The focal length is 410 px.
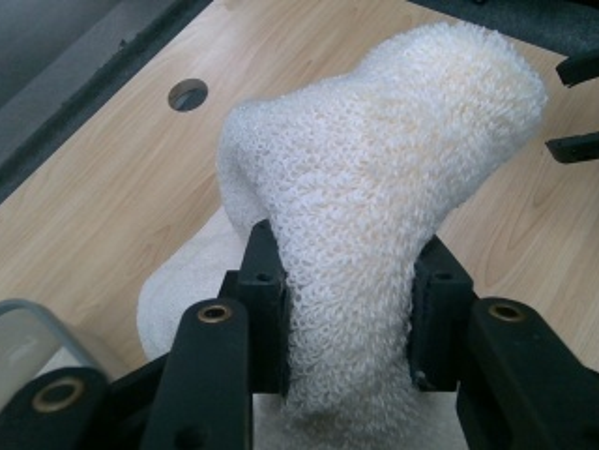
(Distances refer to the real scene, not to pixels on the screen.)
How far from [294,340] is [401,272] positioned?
0.027 m

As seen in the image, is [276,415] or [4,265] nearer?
[276,415]

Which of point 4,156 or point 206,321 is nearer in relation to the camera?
point 206,321

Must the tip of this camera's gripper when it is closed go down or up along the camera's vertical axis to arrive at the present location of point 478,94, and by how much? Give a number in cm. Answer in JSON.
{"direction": "up", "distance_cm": 3.5}

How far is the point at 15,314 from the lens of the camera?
300mm

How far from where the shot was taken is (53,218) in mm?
424

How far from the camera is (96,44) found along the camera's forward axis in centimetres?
142.0

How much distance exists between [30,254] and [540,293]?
479 millimetres

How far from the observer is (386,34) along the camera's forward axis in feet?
1.541

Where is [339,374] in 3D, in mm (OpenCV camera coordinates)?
(8, 31, 84)

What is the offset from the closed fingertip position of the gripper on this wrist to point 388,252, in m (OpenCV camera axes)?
(0.009, -0.001, -0.027)

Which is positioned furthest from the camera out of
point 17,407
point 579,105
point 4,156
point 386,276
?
point 4,156

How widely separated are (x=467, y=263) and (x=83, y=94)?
55.02 inches

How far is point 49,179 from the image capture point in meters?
0.447

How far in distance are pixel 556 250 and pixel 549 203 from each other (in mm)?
44

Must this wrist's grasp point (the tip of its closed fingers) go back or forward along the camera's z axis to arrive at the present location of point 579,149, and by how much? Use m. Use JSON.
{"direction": "forward", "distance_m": 0.199}

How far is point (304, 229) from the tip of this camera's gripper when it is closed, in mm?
28

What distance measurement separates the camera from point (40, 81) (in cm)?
137.7

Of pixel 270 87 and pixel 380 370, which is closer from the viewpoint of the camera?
pixel 380 370

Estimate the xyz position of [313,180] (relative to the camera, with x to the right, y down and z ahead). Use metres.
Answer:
(0.003, -0.009, 0.088)

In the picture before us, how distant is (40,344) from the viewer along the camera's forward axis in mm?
334

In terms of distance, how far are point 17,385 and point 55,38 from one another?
153.5 cm

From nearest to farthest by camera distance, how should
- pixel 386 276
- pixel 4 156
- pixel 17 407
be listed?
pixel 17 407
pixel 386 276
pixel 4 156

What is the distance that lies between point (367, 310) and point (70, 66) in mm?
1639

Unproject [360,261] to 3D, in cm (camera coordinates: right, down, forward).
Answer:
(1.3, 0.8, 8.4)

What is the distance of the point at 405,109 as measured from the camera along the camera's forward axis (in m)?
0.088

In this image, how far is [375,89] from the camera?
3.56 inches
